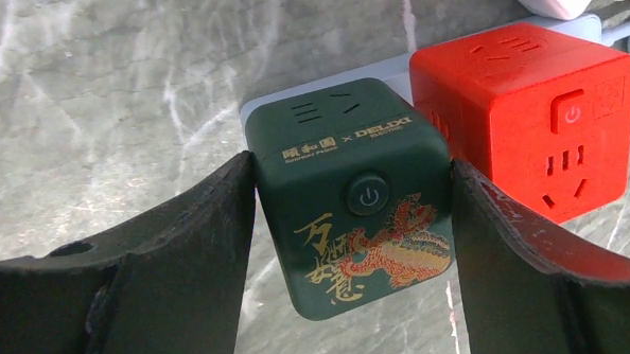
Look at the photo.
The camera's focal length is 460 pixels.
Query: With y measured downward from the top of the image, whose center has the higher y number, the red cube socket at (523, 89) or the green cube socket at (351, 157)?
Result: the green cube socket
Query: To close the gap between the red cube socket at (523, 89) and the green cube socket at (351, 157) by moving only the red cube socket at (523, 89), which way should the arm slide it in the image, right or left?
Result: left
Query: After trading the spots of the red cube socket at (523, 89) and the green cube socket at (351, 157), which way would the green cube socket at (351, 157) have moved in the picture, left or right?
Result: right
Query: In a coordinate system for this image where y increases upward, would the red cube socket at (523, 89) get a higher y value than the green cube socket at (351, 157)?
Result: yes
